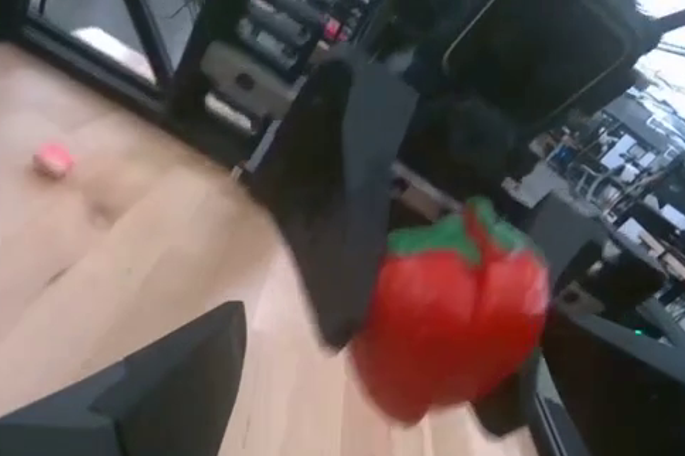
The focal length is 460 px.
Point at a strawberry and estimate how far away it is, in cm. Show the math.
Position in the image: (456, 315)
Edge pixels: (350, 351), (546, 268)
Size in pixels = √((546 − 350)² + (351 − 268)²) = 213 px
Real size ≈ 4.7 cm
Depth = focal length × real size / size in pixels = 460 × 4.7 / 213 = 10.2 cm
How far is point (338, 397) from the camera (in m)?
0.397
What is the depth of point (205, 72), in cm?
14.9
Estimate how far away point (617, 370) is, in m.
0.073
